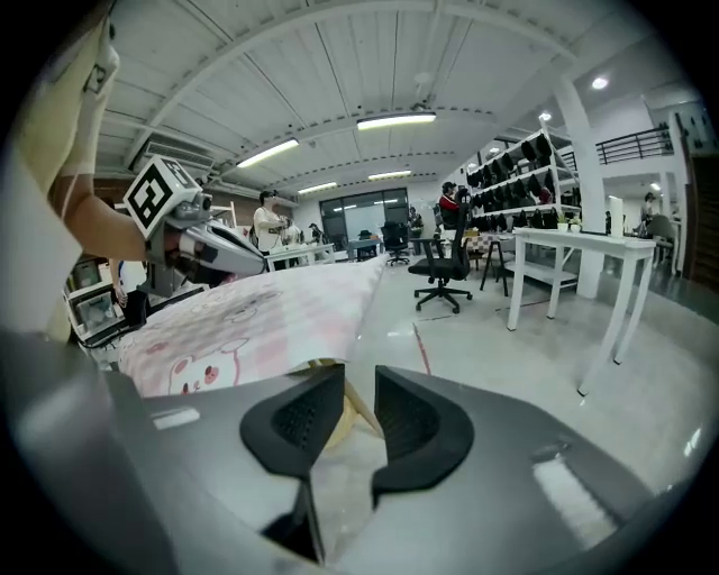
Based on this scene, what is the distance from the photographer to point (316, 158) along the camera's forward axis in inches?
133.99

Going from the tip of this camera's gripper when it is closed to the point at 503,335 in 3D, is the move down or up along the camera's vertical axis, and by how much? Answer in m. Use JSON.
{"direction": "down", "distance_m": 0.351}

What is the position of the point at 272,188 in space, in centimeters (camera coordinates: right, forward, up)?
(-277.9, 435.0, 283.1)

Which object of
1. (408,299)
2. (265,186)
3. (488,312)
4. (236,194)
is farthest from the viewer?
(265,186)

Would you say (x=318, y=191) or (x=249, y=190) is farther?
(x=318, y=191)

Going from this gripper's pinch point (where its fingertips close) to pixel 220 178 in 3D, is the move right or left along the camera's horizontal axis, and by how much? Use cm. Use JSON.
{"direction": "left", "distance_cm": 303.9}

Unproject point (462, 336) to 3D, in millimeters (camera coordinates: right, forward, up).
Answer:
(741, 1143, -415)

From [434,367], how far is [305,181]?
204.88 inches

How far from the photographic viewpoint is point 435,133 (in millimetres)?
2659

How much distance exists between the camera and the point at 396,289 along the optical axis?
241.5cm

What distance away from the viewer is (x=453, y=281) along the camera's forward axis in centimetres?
234.6

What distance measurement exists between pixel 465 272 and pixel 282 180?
5.162 m

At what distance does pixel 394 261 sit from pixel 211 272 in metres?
4.322

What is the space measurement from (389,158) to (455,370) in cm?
484.4

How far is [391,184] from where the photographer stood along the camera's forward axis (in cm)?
483.2

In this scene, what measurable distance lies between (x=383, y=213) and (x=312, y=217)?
7.374 feet

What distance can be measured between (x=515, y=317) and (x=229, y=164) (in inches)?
187.47

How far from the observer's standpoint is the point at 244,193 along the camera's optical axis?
11.271 feet

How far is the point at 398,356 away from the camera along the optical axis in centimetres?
108.5

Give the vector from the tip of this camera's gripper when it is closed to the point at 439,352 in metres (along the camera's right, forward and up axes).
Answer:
(0.520, 0.938, -0.427)

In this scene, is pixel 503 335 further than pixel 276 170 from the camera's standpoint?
No

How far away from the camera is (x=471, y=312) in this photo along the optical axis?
1.430 m

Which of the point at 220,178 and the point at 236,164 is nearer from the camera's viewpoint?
the point at 236,164

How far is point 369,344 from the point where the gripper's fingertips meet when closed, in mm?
1245

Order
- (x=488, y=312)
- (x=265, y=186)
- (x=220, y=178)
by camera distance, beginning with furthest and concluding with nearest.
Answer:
(x=265, y=186) > (x=220, y=178) > (x=488, y=312)

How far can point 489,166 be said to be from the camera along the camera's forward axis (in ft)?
6.496

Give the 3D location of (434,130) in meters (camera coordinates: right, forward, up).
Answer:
(1.405, 2.577, 3.044)
